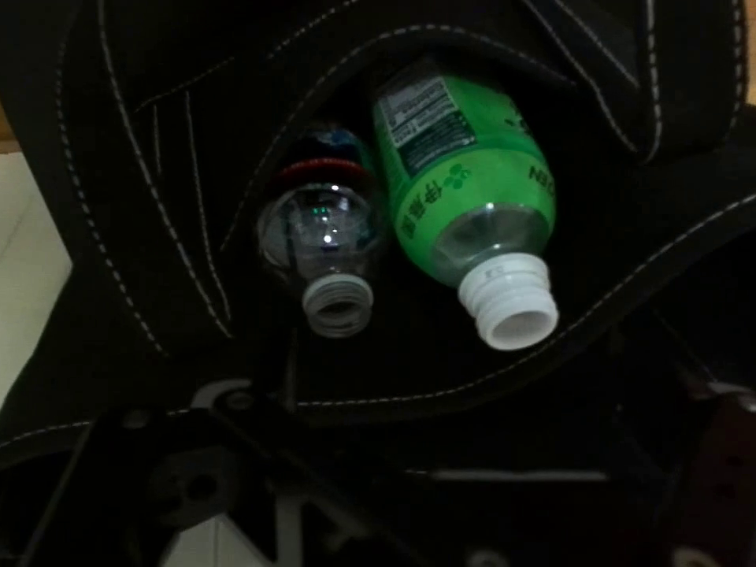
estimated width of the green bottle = 6 centimeters.
